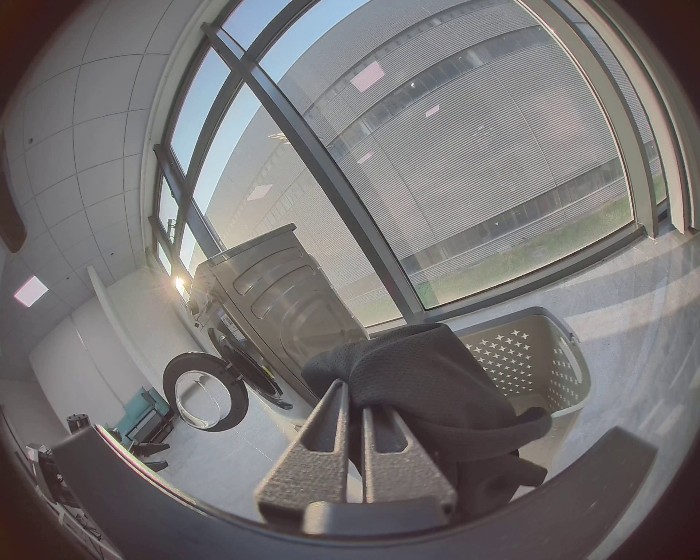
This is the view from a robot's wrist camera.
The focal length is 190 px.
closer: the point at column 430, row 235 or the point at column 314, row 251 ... point at column 430, row 235
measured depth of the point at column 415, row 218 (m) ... 0.90
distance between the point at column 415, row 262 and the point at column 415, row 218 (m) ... 0.24
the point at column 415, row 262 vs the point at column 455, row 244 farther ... point at column 415, row 262
